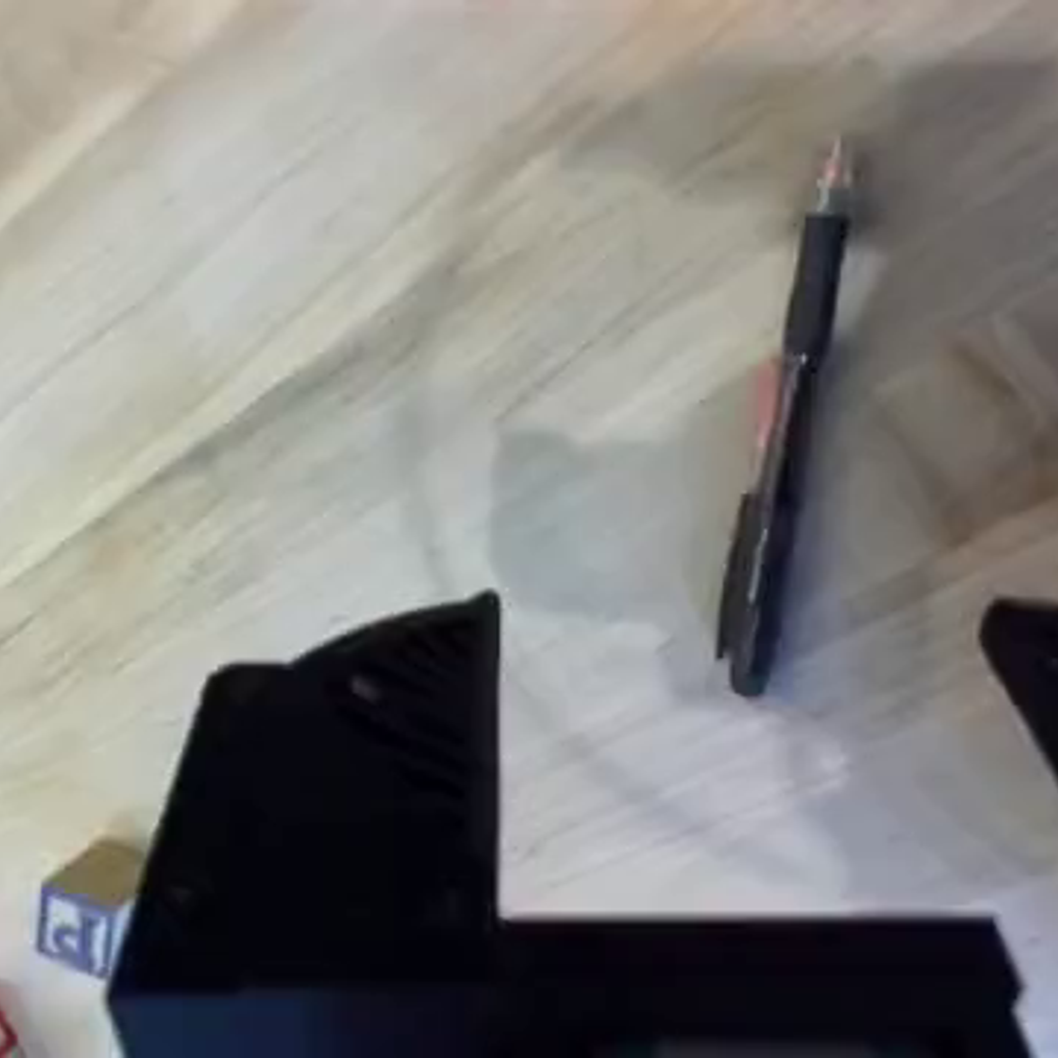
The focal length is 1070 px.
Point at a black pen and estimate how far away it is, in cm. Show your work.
Location: (768, 504)
Edges: (736, 691), (836, 141)
Apparent size = √((836 - 736)² + (691 - 141)²) = 559 px
Actual size ≈ 14.3 cm
Distance = focal length × actual size / apparent size = 1070 × 14.3 / 559 = 27.4 cm
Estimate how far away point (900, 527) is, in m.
0.279
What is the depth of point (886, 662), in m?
0.288
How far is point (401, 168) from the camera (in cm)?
29.7
